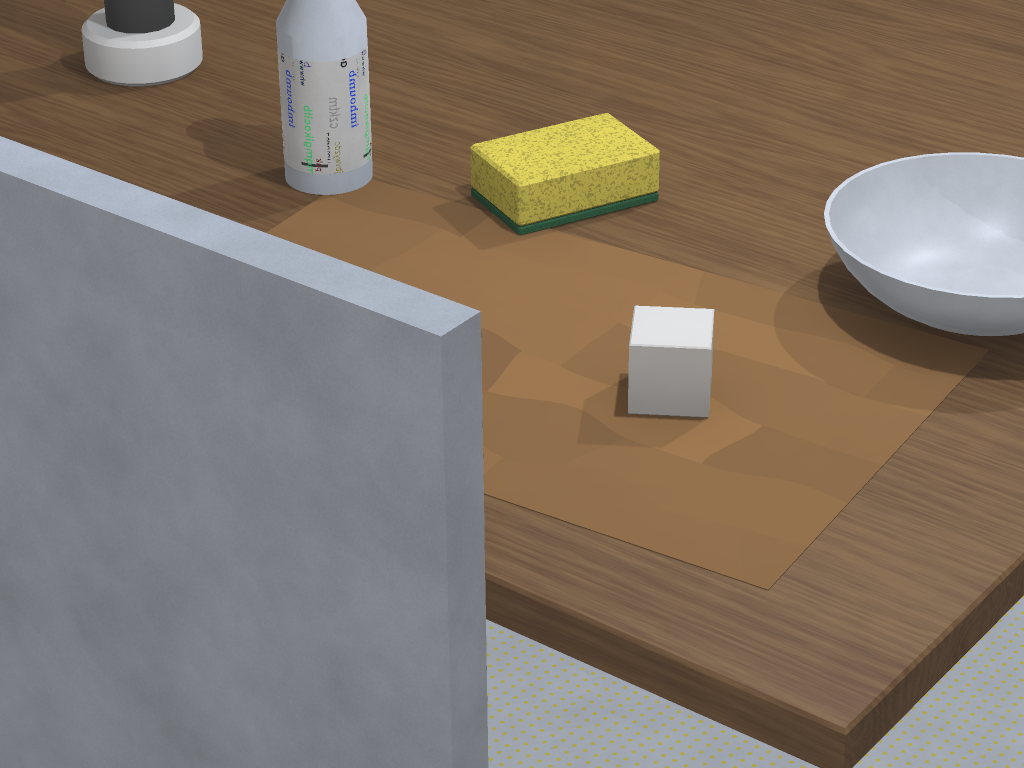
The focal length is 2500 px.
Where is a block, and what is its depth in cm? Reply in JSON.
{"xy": [670, 361], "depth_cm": 138.6}
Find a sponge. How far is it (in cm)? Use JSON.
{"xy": [564, 173], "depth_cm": 159.1}
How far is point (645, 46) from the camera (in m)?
1.860
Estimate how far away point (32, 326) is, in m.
0.902
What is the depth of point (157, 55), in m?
1.791
